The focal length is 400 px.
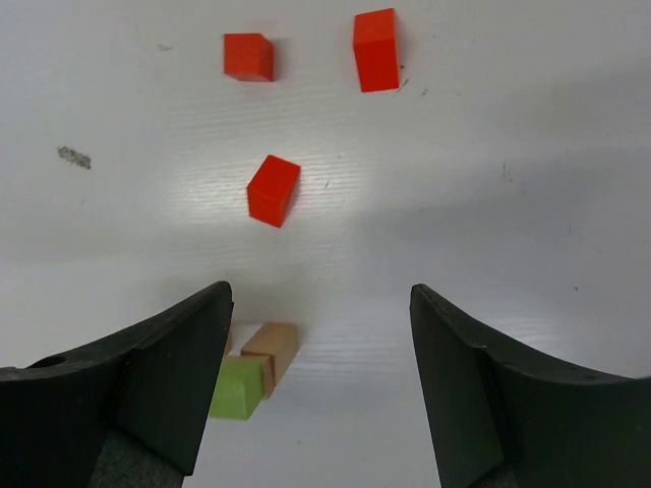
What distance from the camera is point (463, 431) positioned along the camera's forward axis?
0.286 ft

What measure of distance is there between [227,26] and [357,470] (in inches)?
13.63

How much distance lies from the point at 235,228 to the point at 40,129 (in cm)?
17.9

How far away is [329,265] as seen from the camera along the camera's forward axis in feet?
0.950

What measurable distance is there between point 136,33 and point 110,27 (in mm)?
22

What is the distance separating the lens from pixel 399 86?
256 millimetres

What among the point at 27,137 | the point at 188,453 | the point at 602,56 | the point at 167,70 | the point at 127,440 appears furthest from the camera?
the point at 27,137

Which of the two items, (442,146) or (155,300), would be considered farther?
(155,300)

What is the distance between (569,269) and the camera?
0.850ft

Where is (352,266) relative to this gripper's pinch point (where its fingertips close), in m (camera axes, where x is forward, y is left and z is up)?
(0.137, -0.019, 0.001)

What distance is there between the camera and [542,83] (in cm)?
24.1

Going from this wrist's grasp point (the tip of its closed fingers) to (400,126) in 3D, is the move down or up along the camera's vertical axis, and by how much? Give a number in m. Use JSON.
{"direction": "up", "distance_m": 0.094}

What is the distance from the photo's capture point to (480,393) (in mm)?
77

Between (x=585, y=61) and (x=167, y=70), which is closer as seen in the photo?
(x=585, y=61)

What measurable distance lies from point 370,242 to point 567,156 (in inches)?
5.33

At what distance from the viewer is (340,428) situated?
1.031 ft

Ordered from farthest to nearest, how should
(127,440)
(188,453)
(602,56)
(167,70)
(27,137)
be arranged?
1. (27,137)
2. (167,70)
3. (602,56)
4. (188,453)
5. (127,440)

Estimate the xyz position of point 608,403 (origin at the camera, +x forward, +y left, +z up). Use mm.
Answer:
(44, -31, -18)

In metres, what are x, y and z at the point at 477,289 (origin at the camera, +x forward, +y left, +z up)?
(0.272, -0.098, -0.033)

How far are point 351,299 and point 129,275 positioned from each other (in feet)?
0.600

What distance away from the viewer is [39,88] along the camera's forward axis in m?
0.306

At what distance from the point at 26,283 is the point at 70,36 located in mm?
209

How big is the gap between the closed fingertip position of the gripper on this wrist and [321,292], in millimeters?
147

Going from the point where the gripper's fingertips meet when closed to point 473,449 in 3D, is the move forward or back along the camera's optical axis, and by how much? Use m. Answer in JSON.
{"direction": "back", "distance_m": 0.069}

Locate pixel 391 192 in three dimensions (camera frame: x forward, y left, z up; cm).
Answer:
(27.1, -3.8, 3.3)

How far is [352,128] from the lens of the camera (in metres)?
0.268
